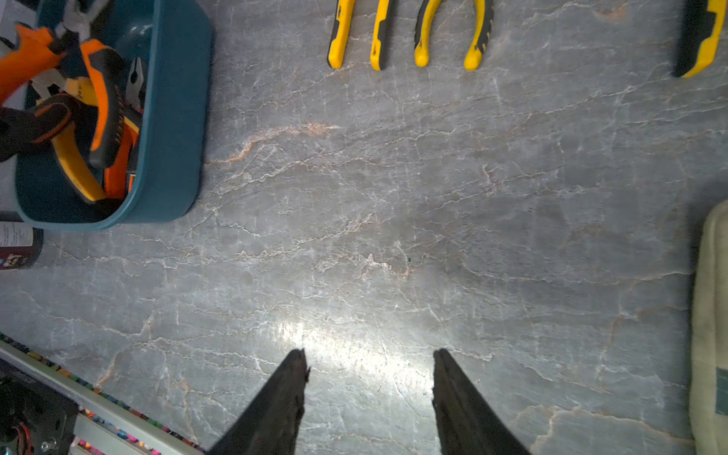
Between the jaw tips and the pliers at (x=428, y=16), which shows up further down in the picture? The jaw tips.
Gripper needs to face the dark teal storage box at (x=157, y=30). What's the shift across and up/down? 17.4 centimeters to the left / 12.5 centimeters up.
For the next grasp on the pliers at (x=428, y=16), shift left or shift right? Right.
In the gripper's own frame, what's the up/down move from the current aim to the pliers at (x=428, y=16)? 13.4 centimeters up.
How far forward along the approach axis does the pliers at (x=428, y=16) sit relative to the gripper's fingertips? 19.3 centimeters.
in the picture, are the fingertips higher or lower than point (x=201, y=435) Higher.
